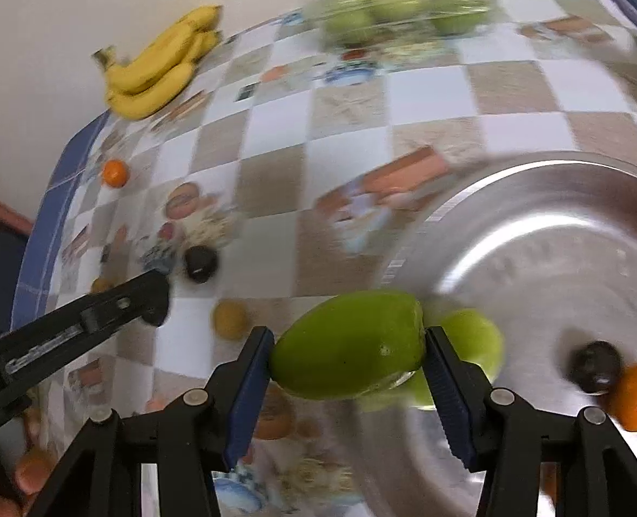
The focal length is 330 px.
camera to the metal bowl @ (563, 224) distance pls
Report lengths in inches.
5.9 in
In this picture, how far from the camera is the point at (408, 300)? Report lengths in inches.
4.2 in
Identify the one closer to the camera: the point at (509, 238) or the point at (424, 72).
the point at (509, 238)
